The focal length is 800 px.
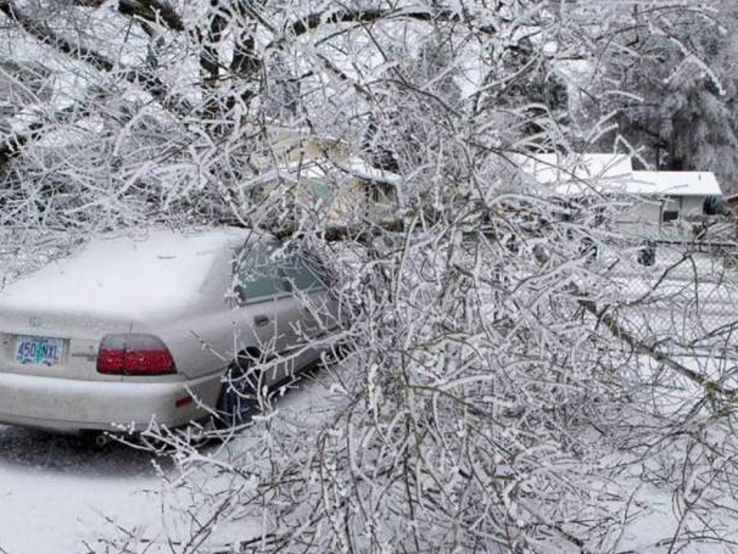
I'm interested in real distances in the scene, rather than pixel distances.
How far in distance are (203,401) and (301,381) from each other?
6.40 feet

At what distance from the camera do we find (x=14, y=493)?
4.35 metres

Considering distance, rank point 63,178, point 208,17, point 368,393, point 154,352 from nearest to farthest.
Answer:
point 368,393, point 208,17, point 154,352, point 63,178

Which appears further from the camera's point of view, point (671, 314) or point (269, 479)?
point (671, 314)

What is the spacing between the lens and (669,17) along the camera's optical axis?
7.56 meters

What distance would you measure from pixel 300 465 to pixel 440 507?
631mm

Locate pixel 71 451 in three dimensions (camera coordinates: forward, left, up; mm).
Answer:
(5110, 1909, -1117)

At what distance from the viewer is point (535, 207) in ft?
11.5

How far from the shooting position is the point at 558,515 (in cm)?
342

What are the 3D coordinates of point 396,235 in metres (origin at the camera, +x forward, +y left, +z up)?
(3.43, -0.12, 0.18)

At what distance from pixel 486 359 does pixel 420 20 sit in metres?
2.24

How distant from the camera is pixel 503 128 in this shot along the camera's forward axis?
12.6 ft

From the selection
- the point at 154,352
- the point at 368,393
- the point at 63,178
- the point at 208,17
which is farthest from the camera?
the point at 63,178

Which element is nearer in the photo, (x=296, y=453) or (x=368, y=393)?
(x=368, y=393)

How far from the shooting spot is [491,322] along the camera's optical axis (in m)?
3.20

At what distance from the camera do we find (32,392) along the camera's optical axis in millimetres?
4558

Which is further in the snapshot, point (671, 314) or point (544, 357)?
point (671, 314)

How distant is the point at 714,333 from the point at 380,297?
84.4 inches

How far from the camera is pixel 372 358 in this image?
2.98m

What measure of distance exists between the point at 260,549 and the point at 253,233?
1.60 metres

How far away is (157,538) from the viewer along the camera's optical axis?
138 inches

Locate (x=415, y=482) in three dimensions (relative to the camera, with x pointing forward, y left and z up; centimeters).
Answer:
(284, -17, -74)

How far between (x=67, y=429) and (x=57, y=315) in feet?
2.14
